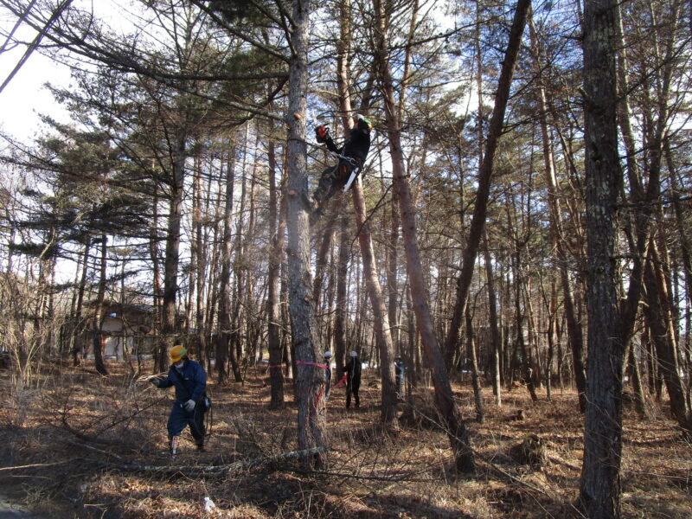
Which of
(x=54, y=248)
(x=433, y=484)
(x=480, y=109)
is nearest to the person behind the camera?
(x=433, y=484)

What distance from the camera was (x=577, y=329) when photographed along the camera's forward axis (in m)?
11.6

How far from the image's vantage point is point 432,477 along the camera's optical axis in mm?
5320

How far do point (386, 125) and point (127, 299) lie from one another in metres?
16.0

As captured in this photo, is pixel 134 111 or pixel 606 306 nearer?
pixel 606 306

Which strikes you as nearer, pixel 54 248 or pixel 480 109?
pixel 480 109

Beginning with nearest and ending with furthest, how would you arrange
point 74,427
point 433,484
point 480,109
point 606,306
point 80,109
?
point 606,306 → point 433,484 → point 74,427 → point 480,109 → point 80,109

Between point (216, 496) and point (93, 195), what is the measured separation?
1187 cm

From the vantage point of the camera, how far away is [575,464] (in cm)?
726

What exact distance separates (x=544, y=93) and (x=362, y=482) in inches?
319

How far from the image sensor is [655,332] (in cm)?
871

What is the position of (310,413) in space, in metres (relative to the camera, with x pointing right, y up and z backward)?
(-0.41, -1.79, -4.83)

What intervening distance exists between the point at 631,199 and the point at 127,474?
9163 millimetres

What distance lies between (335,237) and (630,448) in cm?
1353

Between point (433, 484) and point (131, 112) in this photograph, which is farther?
point (131, 112)

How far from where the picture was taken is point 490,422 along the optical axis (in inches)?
420

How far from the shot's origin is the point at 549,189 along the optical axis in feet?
36.5

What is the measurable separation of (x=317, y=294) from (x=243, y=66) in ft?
28.2

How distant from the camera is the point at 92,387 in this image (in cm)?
1072

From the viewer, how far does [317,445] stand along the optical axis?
4.80 m

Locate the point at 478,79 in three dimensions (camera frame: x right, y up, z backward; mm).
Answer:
(2919, 3965, -9109)

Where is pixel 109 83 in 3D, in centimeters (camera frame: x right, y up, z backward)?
(-480, 357, -841)

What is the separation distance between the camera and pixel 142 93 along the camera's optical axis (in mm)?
10367
